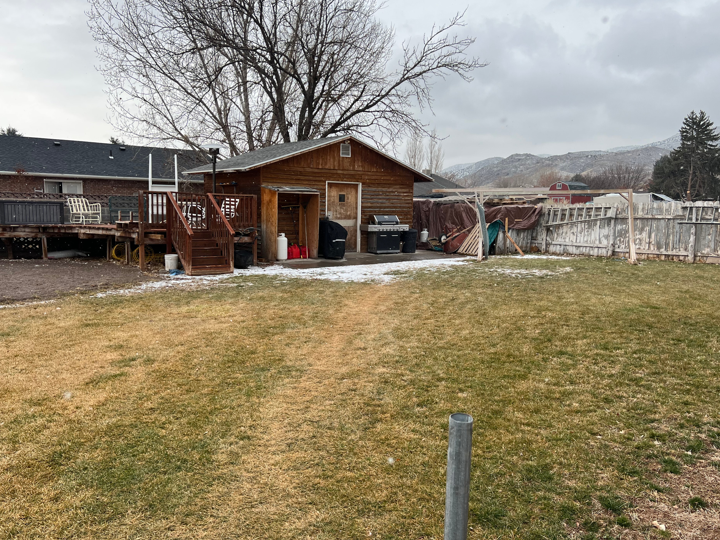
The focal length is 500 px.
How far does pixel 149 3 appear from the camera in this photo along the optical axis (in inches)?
825

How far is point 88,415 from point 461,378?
347 cm

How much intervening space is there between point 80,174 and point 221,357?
943 inches

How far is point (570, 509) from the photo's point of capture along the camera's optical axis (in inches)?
118

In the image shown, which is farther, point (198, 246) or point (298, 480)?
point (198, 246)

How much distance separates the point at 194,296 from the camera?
931cm

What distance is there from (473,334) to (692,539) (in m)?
4.04

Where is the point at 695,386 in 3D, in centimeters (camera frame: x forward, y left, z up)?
(471, -315, -109)

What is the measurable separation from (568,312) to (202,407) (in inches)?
221

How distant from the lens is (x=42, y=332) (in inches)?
267

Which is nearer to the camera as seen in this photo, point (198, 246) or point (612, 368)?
point (612, 368)

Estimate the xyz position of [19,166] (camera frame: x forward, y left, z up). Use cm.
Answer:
(2413, 1640, 498)

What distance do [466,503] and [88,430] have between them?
337 centimetres

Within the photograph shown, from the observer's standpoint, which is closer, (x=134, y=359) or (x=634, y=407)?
(x=634, y=407)

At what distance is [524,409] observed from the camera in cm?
437

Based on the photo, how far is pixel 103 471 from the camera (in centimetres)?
344

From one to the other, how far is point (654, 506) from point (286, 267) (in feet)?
37.2

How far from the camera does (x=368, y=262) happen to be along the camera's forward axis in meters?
15.1

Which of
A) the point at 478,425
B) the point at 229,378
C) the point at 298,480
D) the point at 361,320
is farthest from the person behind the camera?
the point at 361,320

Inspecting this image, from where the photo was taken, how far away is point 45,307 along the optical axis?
834cm

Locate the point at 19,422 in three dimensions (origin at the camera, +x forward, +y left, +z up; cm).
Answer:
(413, 281, -126)

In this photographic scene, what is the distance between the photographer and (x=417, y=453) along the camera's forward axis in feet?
12.2

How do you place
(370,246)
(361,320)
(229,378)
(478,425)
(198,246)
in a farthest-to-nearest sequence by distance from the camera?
(370,246) > (198,246) > (361,320) > (229,378) > (478,425)
